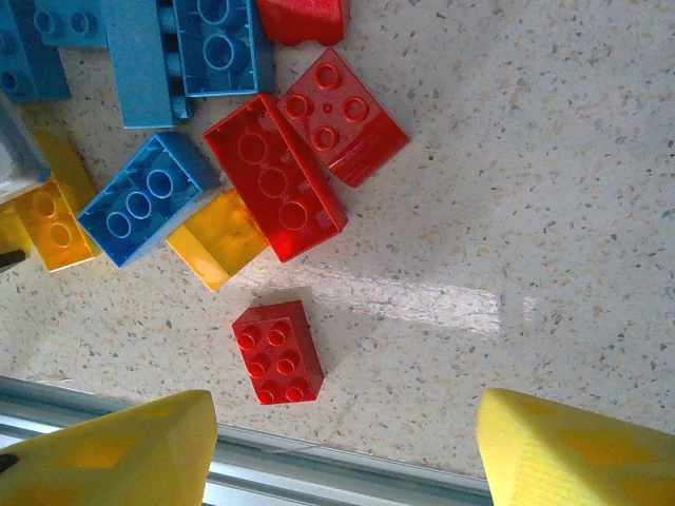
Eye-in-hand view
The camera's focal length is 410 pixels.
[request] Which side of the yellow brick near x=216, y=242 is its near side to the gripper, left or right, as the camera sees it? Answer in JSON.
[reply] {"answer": "right"}
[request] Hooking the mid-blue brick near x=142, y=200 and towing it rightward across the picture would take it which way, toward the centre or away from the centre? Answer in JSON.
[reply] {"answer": "toward the centre"}
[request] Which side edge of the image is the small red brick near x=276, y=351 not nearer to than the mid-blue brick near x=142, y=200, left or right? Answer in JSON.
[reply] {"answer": "left"}
